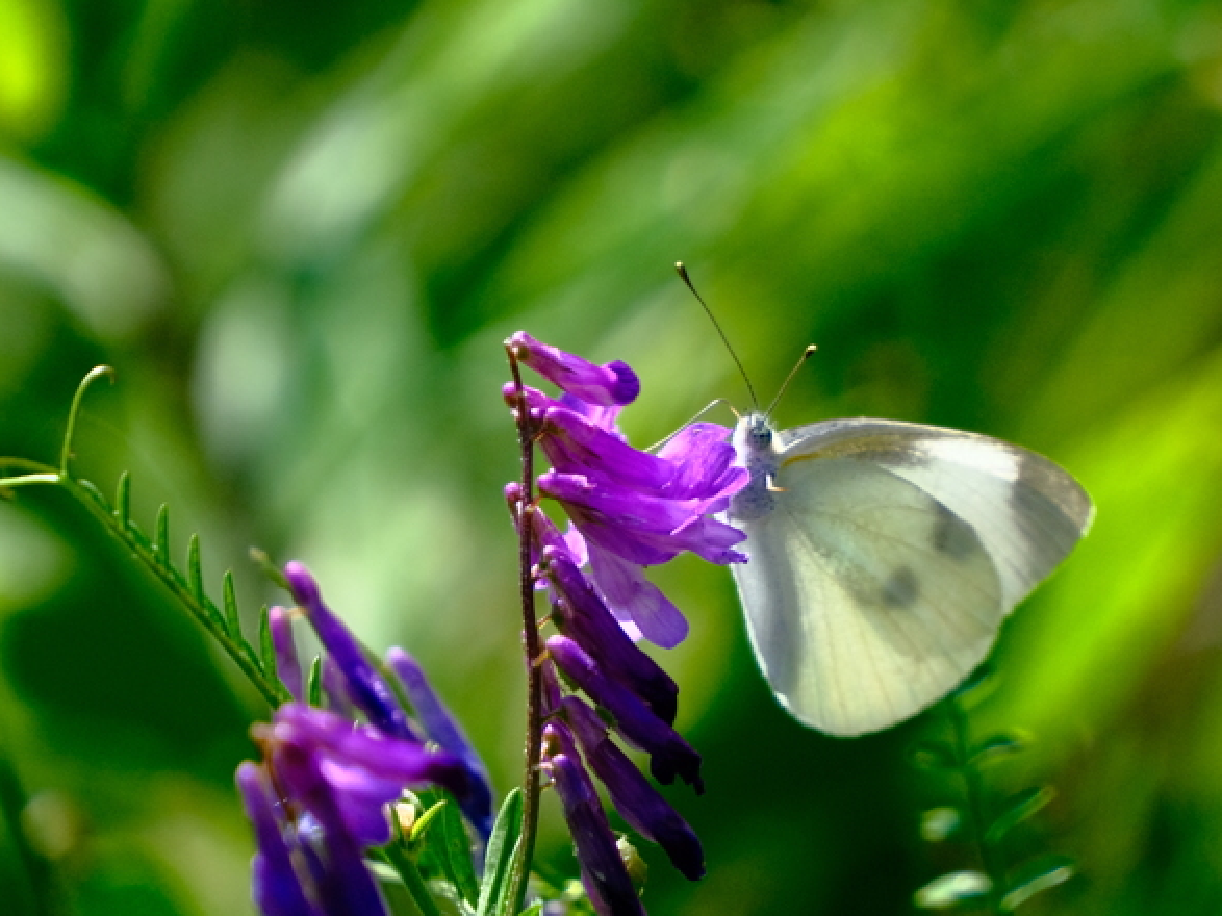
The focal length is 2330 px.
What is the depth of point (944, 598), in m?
0.230
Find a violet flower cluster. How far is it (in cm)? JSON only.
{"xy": [617, 617], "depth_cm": 19.2}
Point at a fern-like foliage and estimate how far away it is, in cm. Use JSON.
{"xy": [142, 546], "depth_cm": 16.1}
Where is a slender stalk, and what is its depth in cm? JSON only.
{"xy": [531, 644], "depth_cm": 16.6}
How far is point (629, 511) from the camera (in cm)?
18.6
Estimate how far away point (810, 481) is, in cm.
23.6
